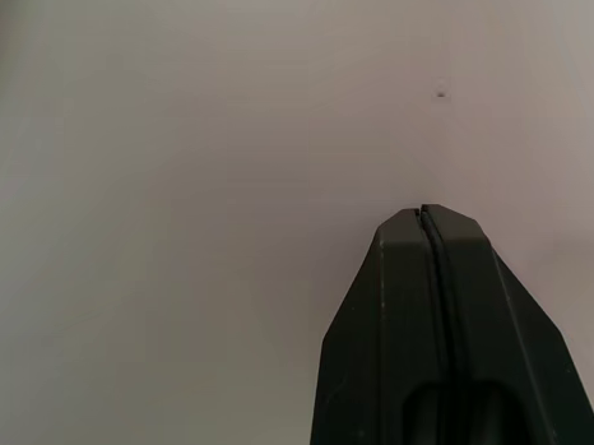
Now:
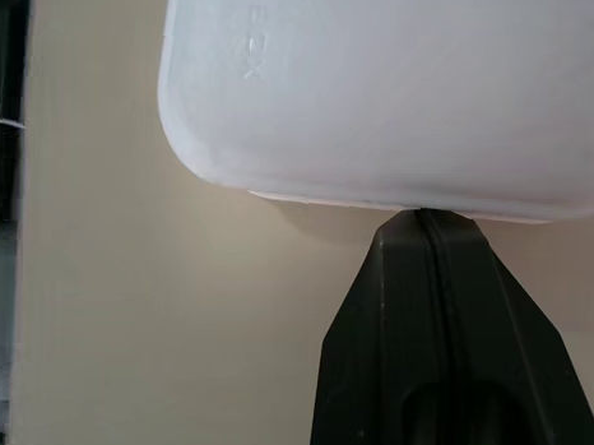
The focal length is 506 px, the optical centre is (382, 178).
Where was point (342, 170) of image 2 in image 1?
out of view
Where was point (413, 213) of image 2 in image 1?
on the gripper
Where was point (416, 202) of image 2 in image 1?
moved
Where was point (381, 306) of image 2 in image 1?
on the gripper
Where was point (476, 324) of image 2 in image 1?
on the gripper
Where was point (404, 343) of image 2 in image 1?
on the gripper
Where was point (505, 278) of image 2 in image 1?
on the gripper
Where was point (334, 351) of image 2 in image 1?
on the gripper
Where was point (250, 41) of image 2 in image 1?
out of view
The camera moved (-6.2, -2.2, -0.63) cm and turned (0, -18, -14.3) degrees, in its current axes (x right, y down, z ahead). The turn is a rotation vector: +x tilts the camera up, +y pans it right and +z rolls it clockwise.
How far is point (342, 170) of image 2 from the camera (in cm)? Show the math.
Match in image 1: out of view, so can't triangulate
Estimated depth ≈ 8.6 cm
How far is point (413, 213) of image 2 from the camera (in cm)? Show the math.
Match in image 1: it moves with the camera, so can't triangulate
Estimated depth ≈ 7.9 cm
